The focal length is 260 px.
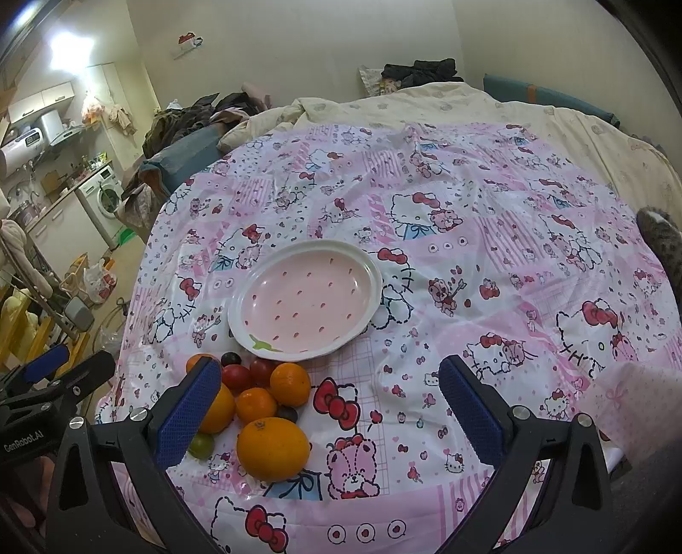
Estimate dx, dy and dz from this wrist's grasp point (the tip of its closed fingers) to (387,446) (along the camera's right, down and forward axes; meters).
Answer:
(0.047, 0.100, 0.058)

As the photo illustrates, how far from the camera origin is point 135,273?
5.083ft

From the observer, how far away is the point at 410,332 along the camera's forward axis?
266 millimetres

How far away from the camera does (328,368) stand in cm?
26.4

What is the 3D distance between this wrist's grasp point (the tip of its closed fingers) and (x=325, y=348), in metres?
0.139

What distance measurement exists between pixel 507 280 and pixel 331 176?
0.427 metres

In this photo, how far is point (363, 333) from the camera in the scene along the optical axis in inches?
11.24

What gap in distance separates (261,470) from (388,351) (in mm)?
164

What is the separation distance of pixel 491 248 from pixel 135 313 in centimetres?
62.5

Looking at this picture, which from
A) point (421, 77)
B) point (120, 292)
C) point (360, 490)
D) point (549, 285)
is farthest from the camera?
point (120, 292)

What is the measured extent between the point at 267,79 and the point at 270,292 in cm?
150.3

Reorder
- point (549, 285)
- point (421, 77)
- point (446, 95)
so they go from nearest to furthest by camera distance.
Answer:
point (549, 285)
point (446, 95)
point (421, 77)

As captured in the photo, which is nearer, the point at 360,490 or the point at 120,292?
the point at 360,490

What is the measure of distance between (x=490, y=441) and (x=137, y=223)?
1.042 m

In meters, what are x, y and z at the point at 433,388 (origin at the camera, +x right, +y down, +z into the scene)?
(0.092, 0.093, 0.209)

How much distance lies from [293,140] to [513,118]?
0.816m

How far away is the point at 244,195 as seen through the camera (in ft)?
1.884

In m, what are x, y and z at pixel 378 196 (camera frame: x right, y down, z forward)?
(0.093, -0.169, 0.484)

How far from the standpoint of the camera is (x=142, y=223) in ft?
2.451

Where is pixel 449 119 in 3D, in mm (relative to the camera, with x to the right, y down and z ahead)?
(467, -645, 805)

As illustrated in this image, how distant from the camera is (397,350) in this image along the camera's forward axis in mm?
252

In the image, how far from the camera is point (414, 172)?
48.5 centimetres

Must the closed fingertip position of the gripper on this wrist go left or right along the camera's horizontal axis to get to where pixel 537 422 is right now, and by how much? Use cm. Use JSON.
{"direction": "right", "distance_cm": 6.1}

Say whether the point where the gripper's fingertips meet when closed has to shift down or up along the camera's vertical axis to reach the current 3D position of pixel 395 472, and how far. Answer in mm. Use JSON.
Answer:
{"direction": "down", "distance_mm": 114}

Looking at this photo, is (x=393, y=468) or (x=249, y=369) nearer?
(x=393, y=468)

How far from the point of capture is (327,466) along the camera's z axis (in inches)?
7.27
